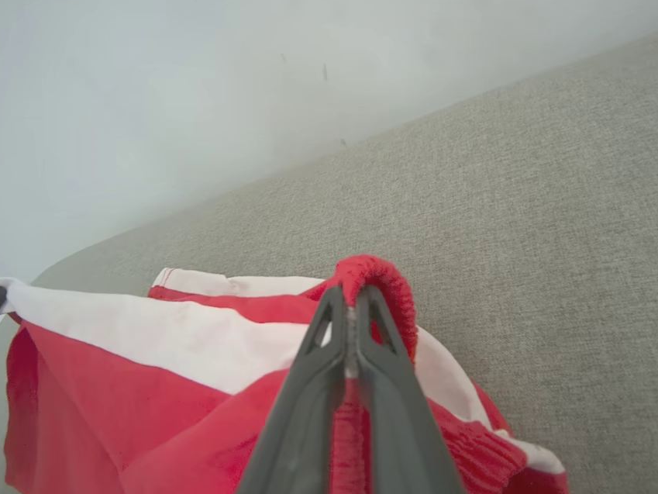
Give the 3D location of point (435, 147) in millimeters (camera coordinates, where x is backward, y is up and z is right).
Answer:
(-265, 68, 73)

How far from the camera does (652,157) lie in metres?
0.170

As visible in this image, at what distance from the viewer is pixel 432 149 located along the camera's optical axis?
0.265 m

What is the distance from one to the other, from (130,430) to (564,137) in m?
0.278

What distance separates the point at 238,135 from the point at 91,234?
0.397 meters

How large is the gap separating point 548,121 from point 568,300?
0.124 meters

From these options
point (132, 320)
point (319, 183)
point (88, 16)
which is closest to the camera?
point (132, 320)

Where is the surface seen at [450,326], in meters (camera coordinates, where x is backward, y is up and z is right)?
(-0.170, -0.037, 0.057)

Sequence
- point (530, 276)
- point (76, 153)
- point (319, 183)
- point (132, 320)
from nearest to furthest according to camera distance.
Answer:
point (530, 276) < point (132, 320) < point (319, 183) < point (76, 153)

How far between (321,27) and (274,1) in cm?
5.0

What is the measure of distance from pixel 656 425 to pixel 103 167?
690 millimetres

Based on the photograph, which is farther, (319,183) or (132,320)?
(319,183)

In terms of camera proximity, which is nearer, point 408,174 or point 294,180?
point 408,174

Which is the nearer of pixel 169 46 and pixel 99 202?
pixel 169 46

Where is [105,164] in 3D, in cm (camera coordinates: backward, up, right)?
(-60.1, 11.9, -32.9)

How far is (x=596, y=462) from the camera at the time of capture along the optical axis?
0.113 meters

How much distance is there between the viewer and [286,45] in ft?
1.424

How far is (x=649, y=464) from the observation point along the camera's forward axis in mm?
105

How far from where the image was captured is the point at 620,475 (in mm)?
108

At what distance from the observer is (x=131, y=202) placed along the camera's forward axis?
26.04 inches

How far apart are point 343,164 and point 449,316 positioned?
0.183 m

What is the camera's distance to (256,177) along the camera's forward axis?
1.907ft

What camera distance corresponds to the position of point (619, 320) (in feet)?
0.441
